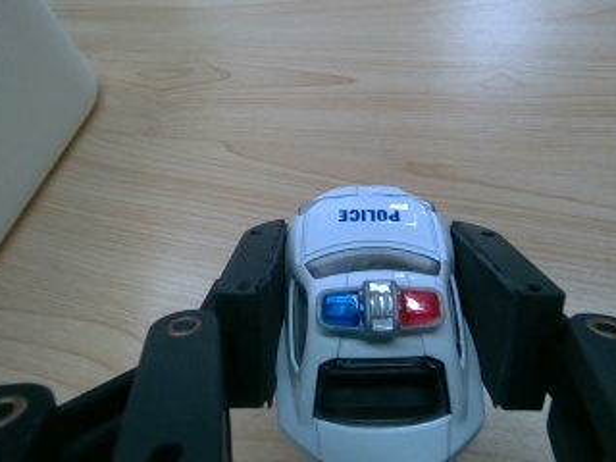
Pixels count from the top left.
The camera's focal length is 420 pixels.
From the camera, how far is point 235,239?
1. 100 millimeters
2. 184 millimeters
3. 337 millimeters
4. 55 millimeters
2.

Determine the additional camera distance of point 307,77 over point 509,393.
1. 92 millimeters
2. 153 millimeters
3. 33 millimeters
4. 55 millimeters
2.

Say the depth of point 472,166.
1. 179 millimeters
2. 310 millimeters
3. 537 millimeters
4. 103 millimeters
1.

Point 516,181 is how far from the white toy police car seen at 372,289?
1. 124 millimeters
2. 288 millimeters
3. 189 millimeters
1.

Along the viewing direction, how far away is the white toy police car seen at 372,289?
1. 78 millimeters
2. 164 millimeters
1.

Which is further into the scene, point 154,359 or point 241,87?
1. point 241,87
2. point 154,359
1.

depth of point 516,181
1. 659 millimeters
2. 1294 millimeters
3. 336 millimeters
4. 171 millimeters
4.

